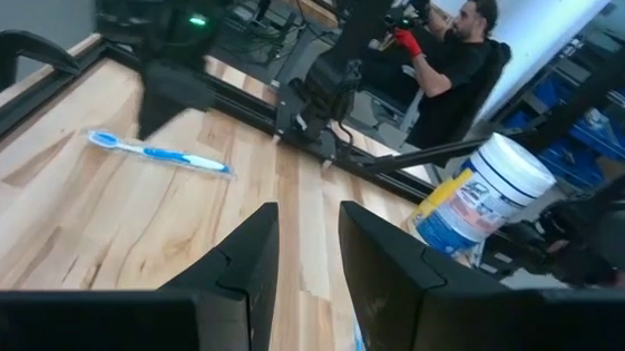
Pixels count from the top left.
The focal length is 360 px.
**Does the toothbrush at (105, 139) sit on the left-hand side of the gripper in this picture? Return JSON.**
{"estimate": true}

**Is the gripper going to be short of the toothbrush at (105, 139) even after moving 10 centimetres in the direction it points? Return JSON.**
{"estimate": true}

